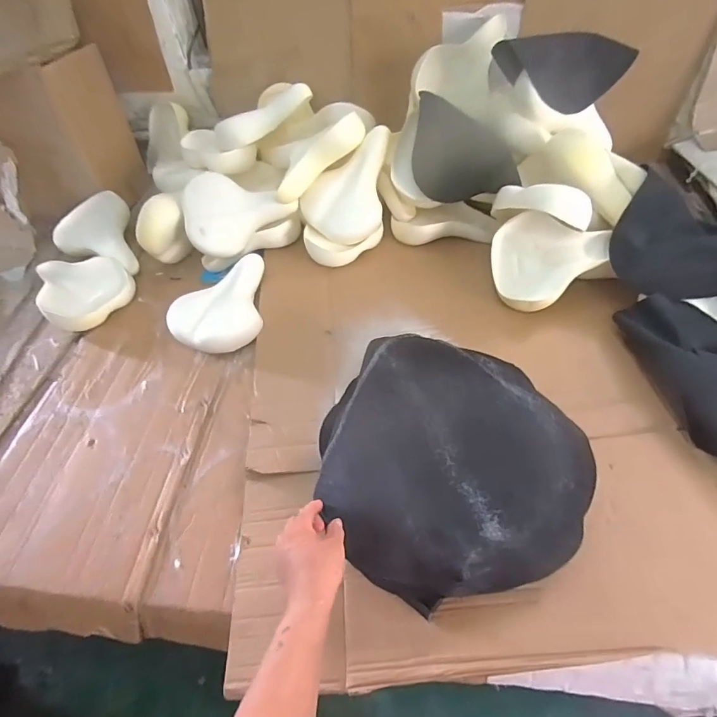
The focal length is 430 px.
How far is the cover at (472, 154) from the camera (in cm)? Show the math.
Opposite edges: (441, 97), (441, 202)
True size ≈ 20.8 cm
Size in the image = 202 - 97 = 105 px
Depth = focal length × true size / size in the image = 430 × 20.8 / 105 = 85.2 cm
